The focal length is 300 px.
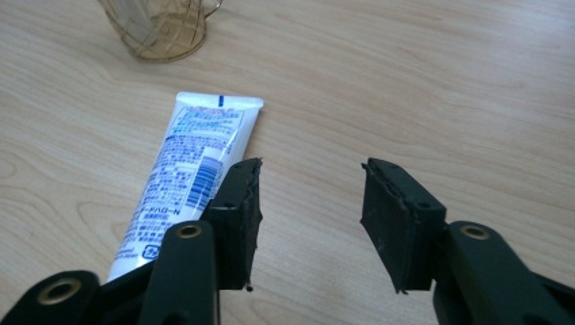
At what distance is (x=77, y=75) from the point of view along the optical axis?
0.232 m

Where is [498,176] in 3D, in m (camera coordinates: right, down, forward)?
(0.131, 0.009, 0.181)

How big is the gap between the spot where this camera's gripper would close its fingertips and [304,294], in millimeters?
69

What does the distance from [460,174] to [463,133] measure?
0.111ft

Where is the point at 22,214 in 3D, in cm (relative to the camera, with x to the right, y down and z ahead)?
(-15.3, 3.0, 17.0)

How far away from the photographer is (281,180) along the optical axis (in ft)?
0.592

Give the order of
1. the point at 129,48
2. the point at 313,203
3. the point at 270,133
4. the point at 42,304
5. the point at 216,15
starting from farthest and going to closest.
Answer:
1. the point at 216,15
2. the point at 129,48
3. the point at 270,133
4. the point at 313,203
5. the point at 42,304

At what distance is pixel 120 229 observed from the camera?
16.5 centimetres

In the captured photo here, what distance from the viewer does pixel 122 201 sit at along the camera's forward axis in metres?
0.174

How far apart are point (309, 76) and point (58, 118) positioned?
7.28 inches

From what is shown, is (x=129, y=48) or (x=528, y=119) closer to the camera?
(x=528, y=119)

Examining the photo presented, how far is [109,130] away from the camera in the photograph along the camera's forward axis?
0.202 meters

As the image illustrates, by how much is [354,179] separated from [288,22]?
0.168m

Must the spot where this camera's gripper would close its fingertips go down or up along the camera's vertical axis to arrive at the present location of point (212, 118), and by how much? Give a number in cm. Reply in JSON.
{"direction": "up", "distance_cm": 3.5}

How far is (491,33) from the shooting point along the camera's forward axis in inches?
10.14

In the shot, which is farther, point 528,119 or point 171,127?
point 528,119

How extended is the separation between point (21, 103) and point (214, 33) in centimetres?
15.6

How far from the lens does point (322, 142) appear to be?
19.6 centimetres

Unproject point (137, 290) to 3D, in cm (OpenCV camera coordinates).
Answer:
(-3.2, 2.7, 6.2)

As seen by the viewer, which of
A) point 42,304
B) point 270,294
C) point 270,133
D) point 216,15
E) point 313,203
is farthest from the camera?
point 216,15

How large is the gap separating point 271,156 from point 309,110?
0.155 feet

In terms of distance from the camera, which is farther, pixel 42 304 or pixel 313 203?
pixel 313 203

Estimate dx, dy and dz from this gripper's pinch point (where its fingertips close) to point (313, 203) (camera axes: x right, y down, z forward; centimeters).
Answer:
(0.7, 1.8, 6.0)

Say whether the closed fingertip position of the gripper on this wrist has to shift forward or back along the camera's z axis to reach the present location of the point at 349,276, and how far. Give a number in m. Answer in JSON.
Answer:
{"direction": "forward", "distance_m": 0.038}

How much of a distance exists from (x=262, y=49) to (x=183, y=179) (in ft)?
0.483

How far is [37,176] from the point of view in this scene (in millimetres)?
183

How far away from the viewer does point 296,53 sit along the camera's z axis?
0.800 ft
